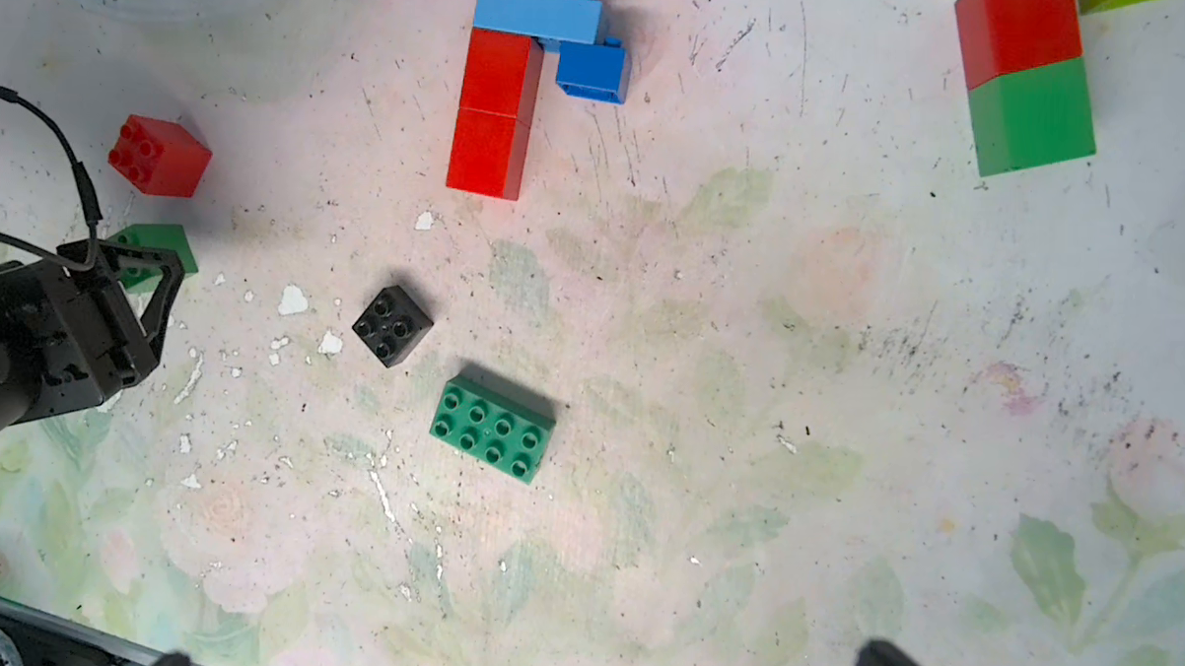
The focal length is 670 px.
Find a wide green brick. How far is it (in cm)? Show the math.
Pixel: (1035, 104)
Endpoints: (1021, 71), (1040, 164)
Apparent span = √((1040 - 1021)² + (164 - 71)²) = 95 px
Actual span ≈ 3.8 cm
Distance from the camera = focal length · actual span / apparent span = 670 · 3.8 / 95 = 26.8 cm
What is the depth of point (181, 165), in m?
0.41
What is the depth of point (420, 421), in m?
0.40
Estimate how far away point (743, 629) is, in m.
0.36
